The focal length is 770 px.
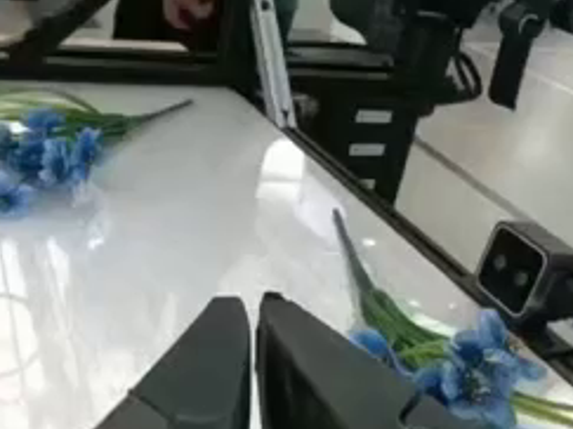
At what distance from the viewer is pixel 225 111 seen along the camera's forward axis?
0.728 metres

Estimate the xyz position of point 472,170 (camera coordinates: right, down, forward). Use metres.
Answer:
(0.790, -0.191, 3.443)

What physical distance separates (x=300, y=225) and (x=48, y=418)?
10.28 inches

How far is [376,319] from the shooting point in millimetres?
429

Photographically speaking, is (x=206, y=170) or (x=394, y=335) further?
(x=206, y=170)

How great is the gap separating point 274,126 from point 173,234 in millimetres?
257

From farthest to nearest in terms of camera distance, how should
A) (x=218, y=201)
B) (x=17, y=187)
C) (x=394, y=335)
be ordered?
1. (x=218, y=201)
2. (x=17, y=187)
3. (x=394, y=335)

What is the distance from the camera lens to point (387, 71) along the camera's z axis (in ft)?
2.974

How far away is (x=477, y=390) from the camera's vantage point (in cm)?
33.5

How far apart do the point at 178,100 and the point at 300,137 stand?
12.6 cm

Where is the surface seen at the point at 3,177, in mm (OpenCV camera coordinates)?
(-187, -24, 483)

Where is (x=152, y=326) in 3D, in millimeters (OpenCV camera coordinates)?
(-71, 58, 393)

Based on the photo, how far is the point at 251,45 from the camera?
78.3cm

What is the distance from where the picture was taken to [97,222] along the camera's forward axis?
0.481 m

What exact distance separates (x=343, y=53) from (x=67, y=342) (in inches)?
25.30

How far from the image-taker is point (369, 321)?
434 mm

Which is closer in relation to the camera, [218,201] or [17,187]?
[17,187]

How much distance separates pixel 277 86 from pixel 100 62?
0.177 meters

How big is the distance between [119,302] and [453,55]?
0.627 metres

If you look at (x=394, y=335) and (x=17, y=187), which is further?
(x=17, y=187)

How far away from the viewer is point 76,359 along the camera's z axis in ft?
1.167

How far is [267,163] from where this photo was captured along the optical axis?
62.9 centimetres

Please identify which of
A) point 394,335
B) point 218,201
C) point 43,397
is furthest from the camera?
point 218,201
